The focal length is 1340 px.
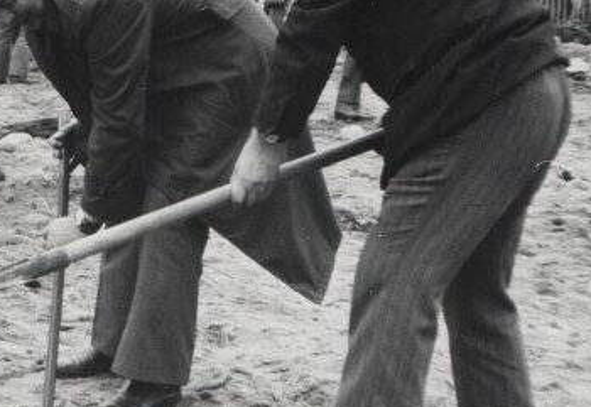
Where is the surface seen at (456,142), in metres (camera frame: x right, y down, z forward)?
(0.40, -0.15, 3.36)

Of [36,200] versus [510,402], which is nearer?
[510,402]

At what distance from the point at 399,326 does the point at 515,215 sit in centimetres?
46

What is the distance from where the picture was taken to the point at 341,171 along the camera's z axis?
9439mm

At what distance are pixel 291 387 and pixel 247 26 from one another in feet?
4.28

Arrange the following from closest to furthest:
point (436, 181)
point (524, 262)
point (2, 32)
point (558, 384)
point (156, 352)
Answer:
point (436, 181), point (156, 352), point (558, 384), point (524, 262), point (2, 32)

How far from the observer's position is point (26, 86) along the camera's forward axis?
1390 cm

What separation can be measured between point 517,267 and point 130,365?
321 cm

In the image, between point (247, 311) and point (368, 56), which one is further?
point (247, 311)

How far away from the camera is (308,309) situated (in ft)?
19.6

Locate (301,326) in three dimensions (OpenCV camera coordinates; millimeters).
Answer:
(23, 512, 5644)

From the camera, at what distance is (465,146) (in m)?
3.35

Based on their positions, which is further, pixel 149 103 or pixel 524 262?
pixel 524 262

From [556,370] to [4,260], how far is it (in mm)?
2739

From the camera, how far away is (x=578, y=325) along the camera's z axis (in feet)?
19.7

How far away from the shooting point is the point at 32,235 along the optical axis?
701 centimetres

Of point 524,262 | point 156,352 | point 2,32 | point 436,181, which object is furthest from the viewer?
point 2,32

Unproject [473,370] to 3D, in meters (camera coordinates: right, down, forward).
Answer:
(0.48, 0.45, 3.69)

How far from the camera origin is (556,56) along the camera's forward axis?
344 centimetres

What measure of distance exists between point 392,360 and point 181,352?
3.43 ft

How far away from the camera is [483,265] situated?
11.8 ft

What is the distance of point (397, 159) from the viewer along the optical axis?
3.48m

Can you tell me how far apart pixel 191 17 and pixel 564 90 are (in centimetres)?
125
